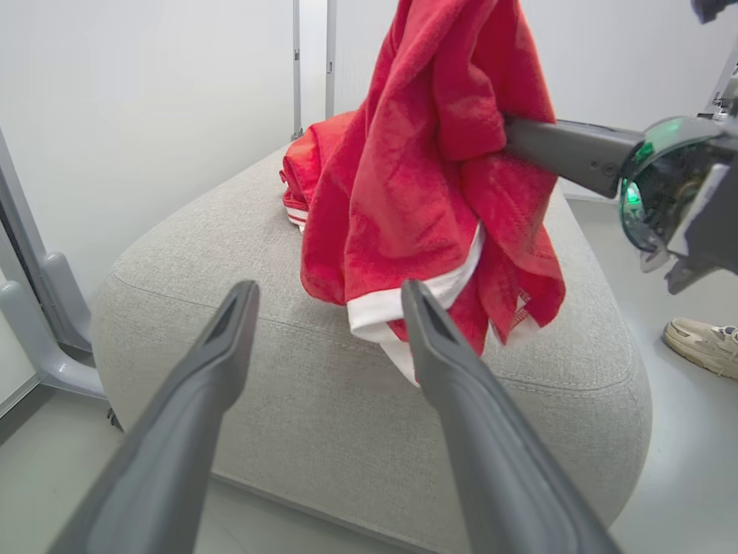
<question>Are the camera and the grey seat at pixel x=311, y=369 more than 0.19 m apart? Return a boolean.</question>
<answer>True</answer>
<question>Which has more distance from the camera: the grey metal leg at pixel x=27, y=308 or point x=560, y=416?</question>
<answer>The grey metal leg at pixel x=27, y=308 is the farther one.</answer>
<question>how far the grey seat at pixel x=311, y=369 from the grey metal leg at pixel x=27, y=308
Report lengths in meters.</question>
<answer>roughly 0.499 m</answer>
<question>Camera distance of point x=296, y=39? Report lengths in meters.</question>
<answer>Its depth is about 1.242 m.</answer>
